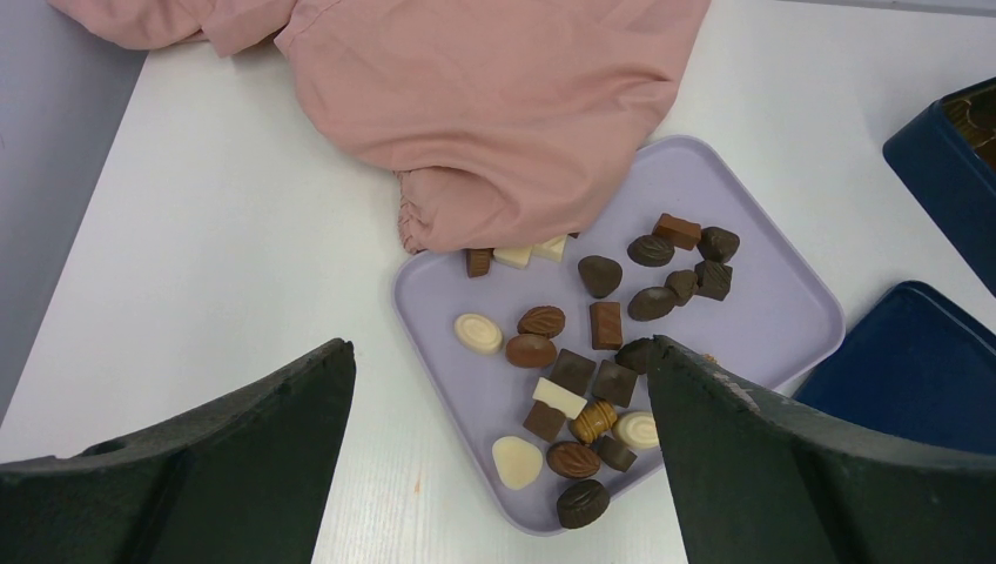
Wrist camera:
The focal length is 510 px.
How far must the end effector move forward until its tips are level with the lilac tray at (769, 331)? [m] 0.140 m.
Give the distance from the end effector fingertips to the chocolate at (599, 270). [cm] 24.5 cm.
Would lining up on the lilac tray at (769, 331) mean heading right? Yep.
